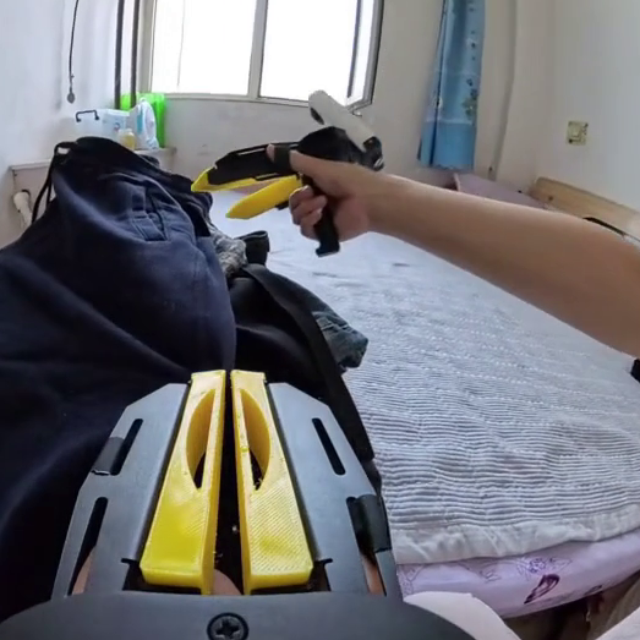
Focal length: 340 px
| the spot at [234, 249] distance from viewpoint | 36.2 cm |
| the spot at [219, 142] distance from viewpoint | 216.7 cm |
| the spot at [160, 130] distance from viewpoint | 197.7 cm |
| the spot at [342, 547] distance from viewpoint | 6.3 cm |
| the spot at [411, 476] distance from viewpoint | 37.3 cm |
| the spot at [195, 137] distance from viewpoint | 212.2 cm |
